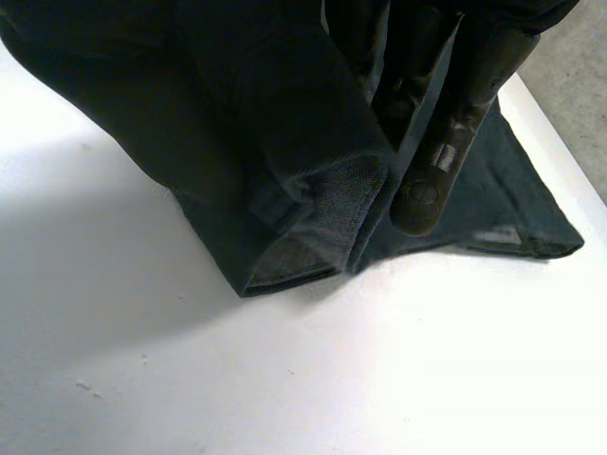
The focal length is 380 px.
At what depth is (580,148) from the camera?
611 millimetres

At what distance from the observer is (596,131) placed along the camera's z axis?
593 millimetres

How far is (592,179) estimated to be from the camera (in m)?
0.607
